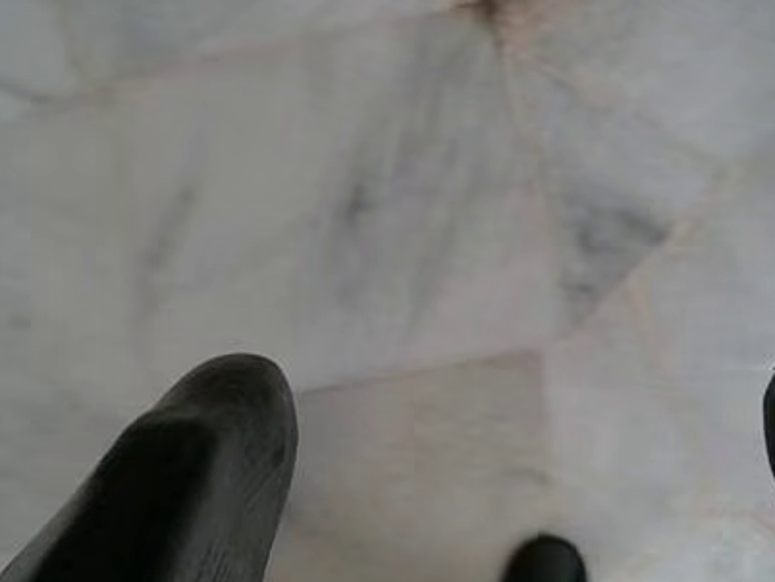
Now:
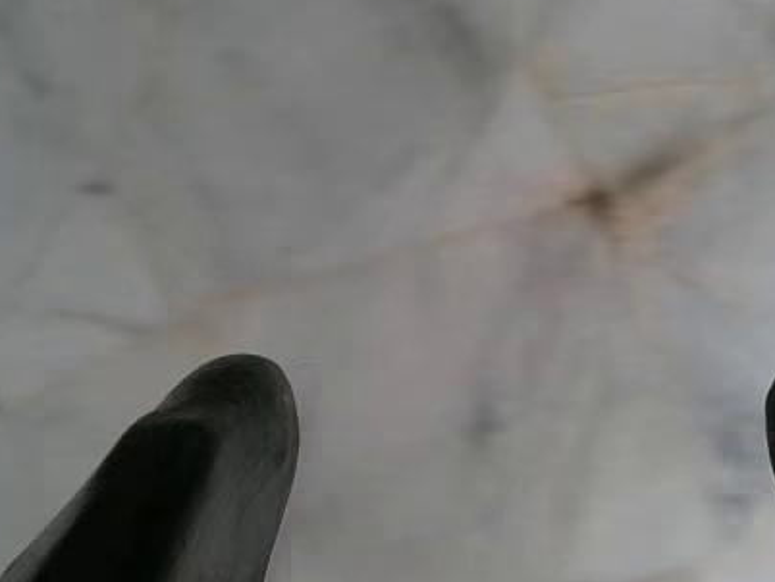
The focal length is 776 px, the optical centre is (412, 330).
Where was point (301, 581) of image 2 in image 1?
[170, 343]
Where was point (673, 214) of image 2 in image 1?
[558, 22]
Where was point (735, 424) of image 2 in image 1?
[591, 221]
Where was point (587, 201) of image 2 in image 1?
[477, 5]
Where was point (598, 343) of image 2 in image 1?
[472, 138]
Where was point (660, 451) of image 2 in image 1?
[518, 242]
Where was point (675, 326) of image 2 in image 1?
[546, 126]
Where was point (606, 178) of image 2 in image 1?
out of view
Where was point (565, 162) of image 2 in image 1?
out of view
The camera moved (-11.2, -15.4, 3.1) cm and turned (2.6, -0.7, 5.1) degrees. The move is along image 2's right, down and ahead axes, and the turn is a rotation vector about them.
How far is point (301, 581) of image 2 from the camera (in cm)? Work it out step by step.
Match in image 1: (170, 343)
Lens distortion: small
Corrected for the turn = (170, 343) rotated by (-2.6, 0.7, -5.1) degrees = (183, 399)
Shift in y = 399 - 581 = -182 px
Pixels from centre = 399 - 330 = 69 px
Depth = (focal length · move down - pixels from centre · move ahead) / shift = (776 · (-15.4) - 69 · 3.1) / (-182) = (-11950.4 - 213.9) / (-182) = -12164.3 / (-182) = 66.8 cm
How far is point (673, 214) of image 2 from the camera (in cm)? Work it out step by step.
Match in image 1: (558, 22)
Lens distortion: small
Corrected for the turn = (558, 22) rotated by (-2.6, 0.7, -5.1) degrees = (539, 50)
Shift in y = 50 - 214 = -164 px
Pixels from centre = 50 - 330 = -280 px
Depth = (focal length · move down - pixels from centre · move ahead) / shift = (776 · (-15.4) - (-280) · 3.1) / (-164) = (-11950.4 - (-868)) / (-164) = -11082.4 / (-164) = 67.6 cm
